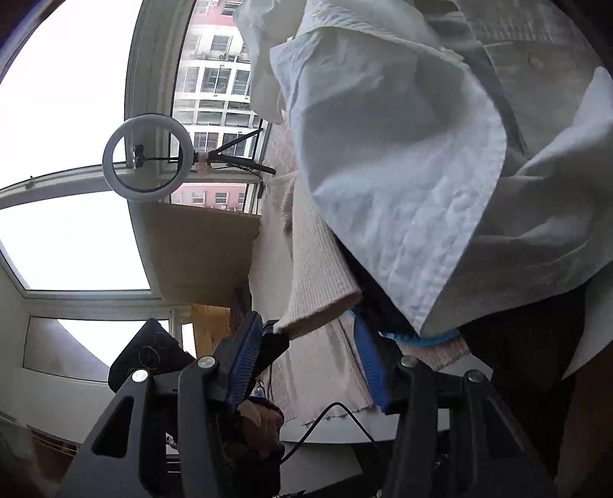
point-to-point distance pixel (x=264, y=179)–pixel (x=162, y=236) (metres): 0.406
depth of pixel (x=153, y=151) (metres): 0.512
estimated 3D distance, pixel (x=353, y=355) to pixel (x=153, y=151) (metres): 0.690
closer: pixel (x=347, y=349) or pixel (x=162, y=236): pixel (x=347, y=349)
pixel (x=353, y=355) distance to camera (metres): 0.299
